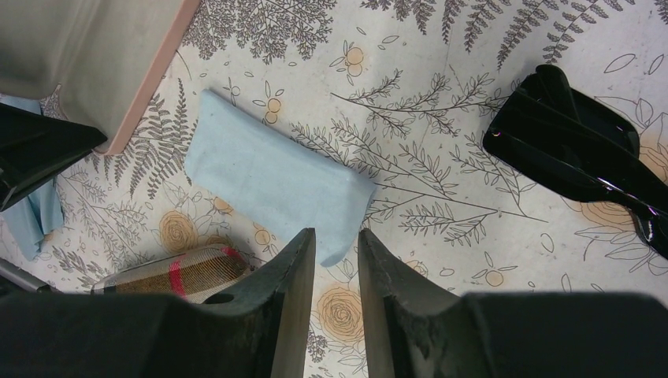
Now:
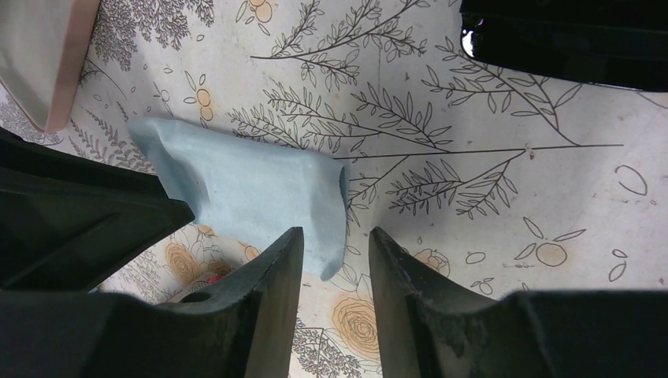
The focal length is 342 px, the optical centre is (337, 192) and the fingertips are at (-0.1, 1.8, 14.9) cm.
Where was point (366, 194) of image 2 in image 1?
[384, 213]
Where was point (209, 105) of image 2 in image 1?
[277, 113]
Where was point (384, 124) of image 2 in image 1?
[415, 169]
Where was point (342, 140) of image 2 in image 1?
[380, 171]
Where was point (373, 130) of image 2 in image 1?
[406, 171]
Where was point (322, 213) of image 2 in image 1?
[342, 216]
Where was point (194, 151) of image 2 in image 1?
[250, 140]
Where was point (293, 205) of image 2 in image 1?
[320, 204]
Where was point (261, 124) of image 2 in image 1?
[319, 140]
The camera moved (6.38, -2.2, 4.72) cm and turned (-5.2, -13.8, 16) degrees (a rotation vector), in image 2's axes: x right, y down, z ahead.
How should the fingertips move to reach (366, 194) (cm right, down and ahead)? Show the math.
Same point in image 1: (384, 213)
Lens distortion: small
Without the rotation = (384, 213) rotated by (5.2, 13.8, -16) degrees = (471, 156)
Shift in x = 471 - 366 = 105 px
Pixels from centre = 471 - 337 = 134 px
Depth = (focal length · move right - pixels from centre · move ahead) / shift = (342 · 6.38 - 134 · 4.72) / 105 = (2181.96 - 632.48) / 105 = 1549.48 / 105 = 14.8 cm
Right of the camera = (x - centre x) · depth / focal length = (366 - 337) · 14.8 / 342 = 1.3 cm
Down from the camera = (y - centre y) · depth / focal length = (194 - 192) · 14.8 / 342 = 0.1 cm
Offset = (right, down, depth) - fingertips = (1.3, 0.1, 14.8) - (-0.1, 1.8, 14.9) = (1.4, -1.7, -0.1) cm
Between the fingers? maybe
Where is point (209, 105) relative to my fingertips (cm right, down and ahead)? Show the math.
Same point in image 1: (277, 113)
Lens distortion: small
Without the rotation = (277, 113) rotated by (5.2, 13.8, -16) degrees = (335, 90)
Shift in x = 335 - 209 = 126 px
Pixels from centre = 335 - 337 = -2 px
Depth = (focal length · move right - pixels from centre · move ahead) / shift = (342 · 6.38 - (-2) · 4.72) / 126 = (2181.96 - (-9.44)) / 126 = 2191.4 / 126 = 17.4 cm
Right of the camera = (x - centre x) · depth / focal length = (209 - 337) · 17.4 / 342 = -6.5 cm
Down from the camera = (y - centre y) · depth / focal length = (105 - 192) · 17.4 / 342 = -4.4 cm
Offset = (right, down, depth) - fingertips = (-6.5, -4.4, 17.4) - (-0.1, 1.8, 14.9) = (-6.4, -6.2, 2.5) cm
Between the fingers? no
